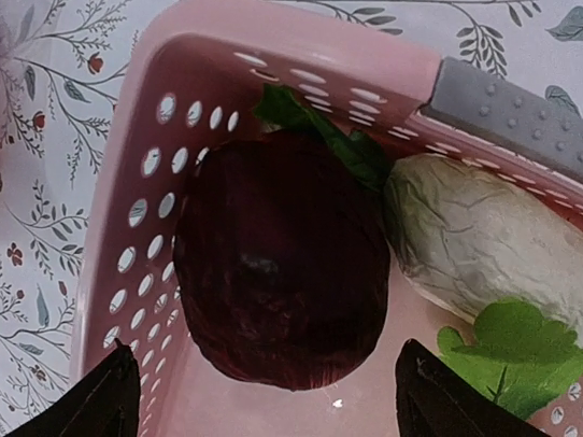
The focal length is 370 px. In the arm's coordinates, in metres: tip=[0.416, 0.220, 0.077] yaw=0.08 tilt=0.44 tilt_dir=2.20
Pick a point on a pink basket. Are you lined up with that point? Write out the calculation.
Pink basket: pixel (203, 59)
Where the gripper would land: (266, 364)
Error right in the image ~ -0.013 m
Error up in the image ~ 0.083 m
Image right, in the arm's axes = (cos(yaw), sin(yaw)) = (cos(0.08), sin(0.08)) = (0.997, 0.080)
Image up, in the arm's axes = (-sin(yaw), cos(yaw)) = (-0.080, 0.997)
Move = error right * image right + error up * image up = -0.013 * (0.997, 0.080) + 0.083 * (-0.080, 0.997) = (-0.020, 0.082) m
Target = tip + move = (0.416, 0.220) + (-0.020, 0.082) = (0.396, 0.302) m
Length of the move = sqrt((-0.020)**2 + 0.082**2) = 0.084 m
Lined up (within 0.02 m)? 0.084 >= 0.02, so no
